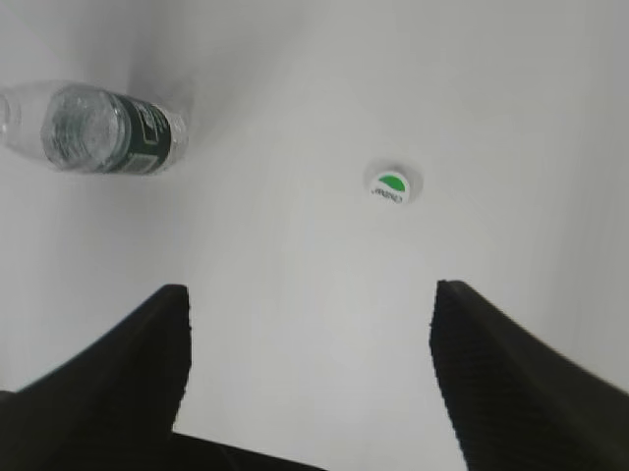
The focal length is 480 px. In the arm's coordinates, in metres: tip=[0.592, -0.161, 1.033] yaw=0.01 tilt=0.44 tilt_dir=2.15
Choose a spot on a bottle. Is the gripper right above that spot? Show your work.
Bottle: pixel (82, 128)
Going straight down, the gripper lands at: (385, 232)
Gap right in the image ≈ -0.165 m
Gap up in the image ≈ 0.067 m
Image right, in the arm's axes = (cos(yaw), sin(yaw)) = (cos(0.01), sin(0.01)) = (1.000, 0.010)
Image up, in the arm's axes = (-sin(yaw), cos(yaw)) = (-0.010, 1.000)
Move = gap right × image right + gap up × image up = -0.165 × (1.000, 0.010) + 0.067 × (-0.010, 1.000) = (-0.166, 0.065) m
New position = tip + move = (0.592, -0.161) + (-0.166, 0.065) = (0.426, -0.096) m
Length of the move = √((-0.166)² + 0.065²) = 0.178 m
Lined up (within 0.02 m)? 0.178 ≥ 0.02, so no
